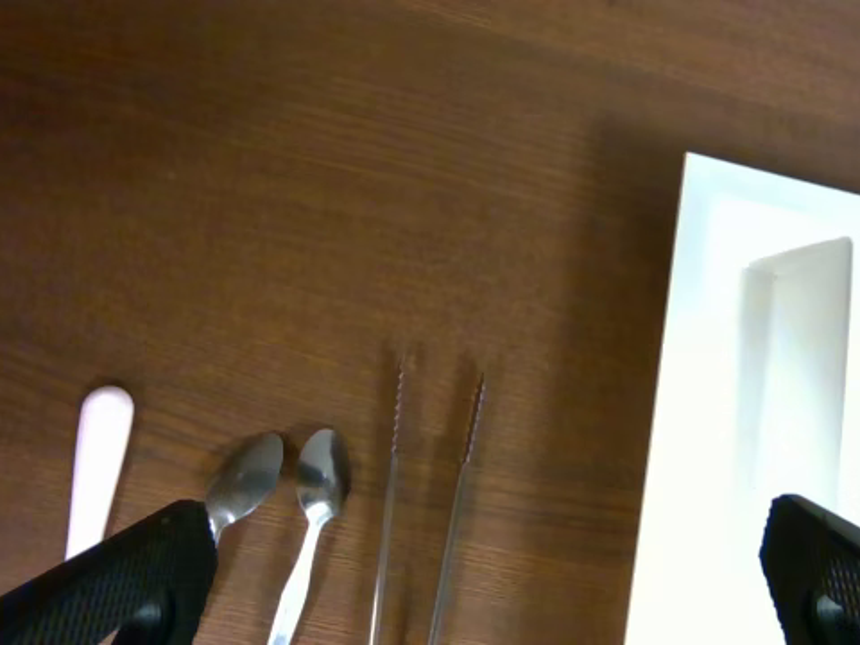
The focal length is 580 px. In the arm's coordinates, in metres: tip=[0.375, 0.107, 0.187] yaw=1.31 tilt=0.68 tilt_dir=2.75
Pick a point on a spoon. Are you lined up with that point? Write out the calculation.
Spoon: pixel (321, 472)
Where the gripper would land if lowered straight down: (447, 478)
Error right in the picture ≈ -0.060 m
Error up in the picture ≈ 0.003 m
Picture right, in the arm's axes = (cos(yaw), sin(yaw)) = (cos(1.31), sin(1.31)) = (0.258, 0.966)
Picture up, in the arm's axes = (-sin(yaw), cos(yaw)) = (-0.966, 0.258)
Move = error right * picture right + error up * picture up = -0.060 * (0.258, 0.966) + 0.003 * (-0.966, 0.258) = (-0.018, -0.057) m
New position = tip + move = (0.375, 0.107) + (-0.018, -0.057) = (0.357, 0.050) m
Distance to move = sqrt((-0.018)^2 + (-0.057)^2) = 0.060 m
Lined up (within 0.02 m)? 0.060 >= 0.02, so no
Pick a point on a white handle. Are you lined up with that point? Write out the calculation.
White handle: pixel (294, 597)
Where the gripper would land if lowered straight down: (447, 478)
Error right in the picture ≈ -0.069 m
Error up in the picture ≈ -0.053 m
Picture right, in the arm's axes = (cos(yaw), sin(yaw)) = (cos(1.31), sin(1.31)) = (0.258, 0.966)
Picture up, in the arm's axes = (-sin(yaw), cos(yaw)) = (-0.966, 0.258)
Move = error right * picture right + error up * picture up = -0.069 * (0.258, 0.966) + (-0.053) * (-0.966, 0.258) = (0.033, -0.080) m
New position = tip + move = (0.375, 0.107) + (0.033, -0.080) = (0.408, 0.027) m
Distance to move = sqrt(0.033^2 + (-0.080)^2) = 0.087 m
Lined up (within 0.02 m)? 0.087 >= 0.02, so no
